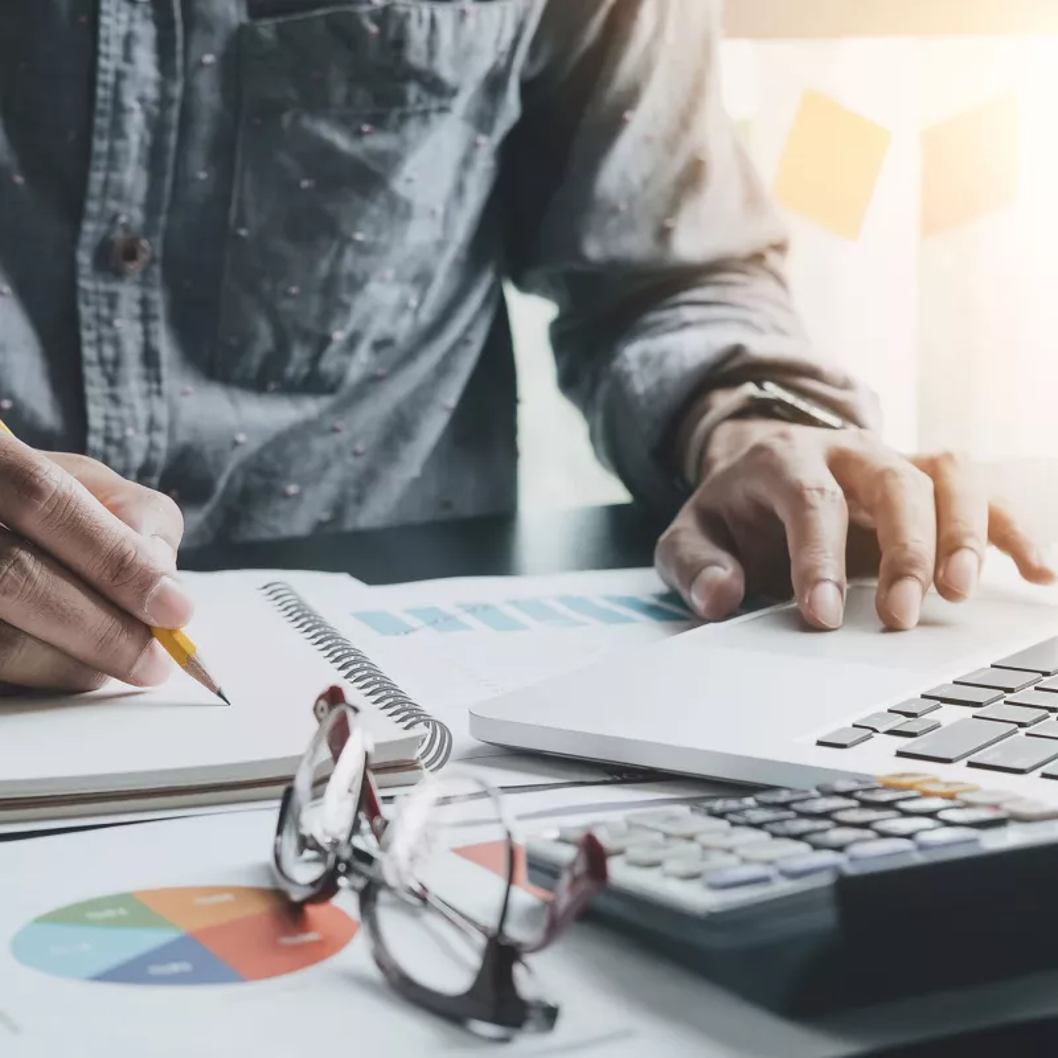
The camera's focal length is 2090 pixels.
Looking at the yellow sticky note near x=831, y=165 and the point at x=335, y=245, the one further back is the yellow sticky note near x=831, y=165.
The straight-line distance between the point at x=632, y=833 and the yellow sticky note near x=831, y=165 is 94.7 cm.
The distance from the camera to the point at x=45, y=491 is 47.0 cm.
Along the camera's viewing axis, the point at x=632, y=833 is 36.3 cm out.
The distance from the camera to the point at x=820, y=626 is 52.4 cm.
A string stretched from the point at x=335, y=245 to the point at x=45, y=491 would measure 32.8 cm.
